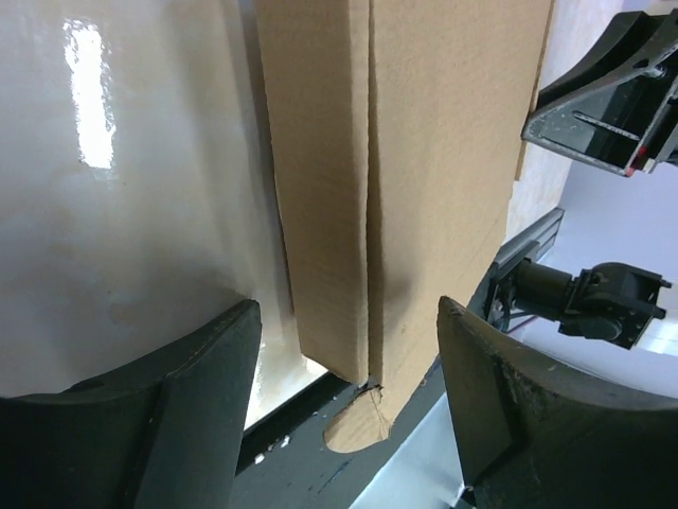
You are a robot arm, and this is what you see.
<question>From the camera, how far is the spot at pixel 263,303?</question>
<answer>about 155 mm</answer>
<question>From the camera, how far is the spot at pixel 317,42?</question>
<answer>about 94 mm</answer>
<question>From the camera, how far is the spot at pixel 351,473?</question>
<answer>about 279 mm</answer>
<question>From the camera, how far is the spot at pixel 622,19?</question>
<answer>about 281 mm</answer>
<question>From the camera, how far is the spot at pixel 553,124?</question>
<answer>about 260 mm</answer>
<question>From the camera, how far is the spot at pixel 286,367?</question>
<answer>about 183 mm</answer>
